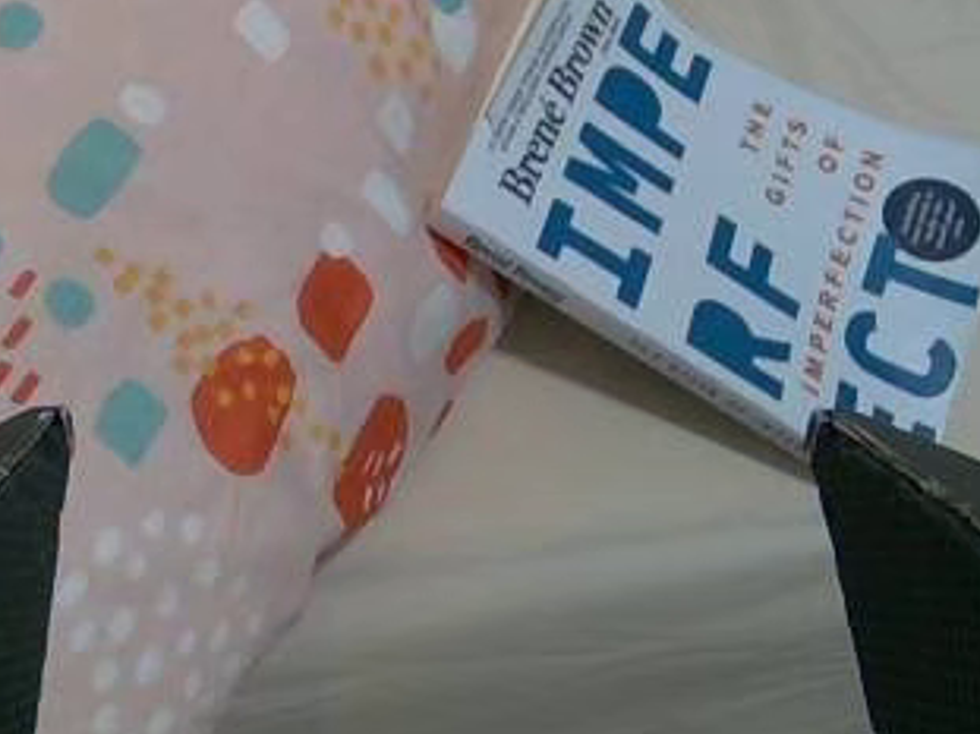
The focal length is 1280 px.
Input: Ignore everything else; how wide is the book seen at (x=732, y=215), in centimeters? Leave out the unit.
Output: 19.8
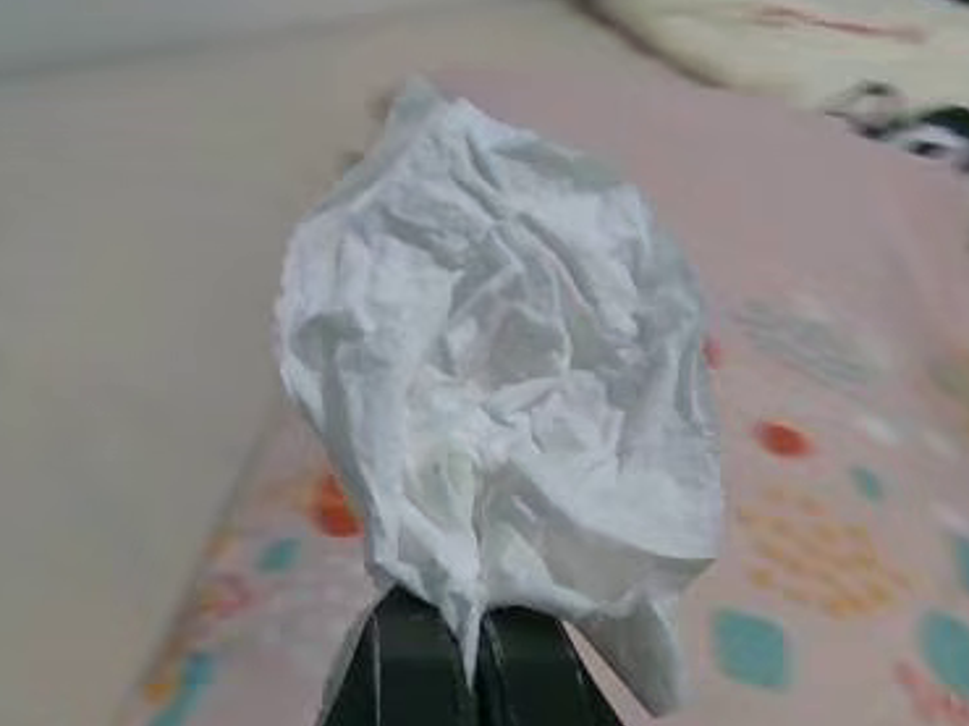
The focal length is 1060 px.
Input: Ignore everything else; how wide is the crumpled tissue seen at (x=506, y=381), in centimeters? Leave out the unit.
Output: 5.3
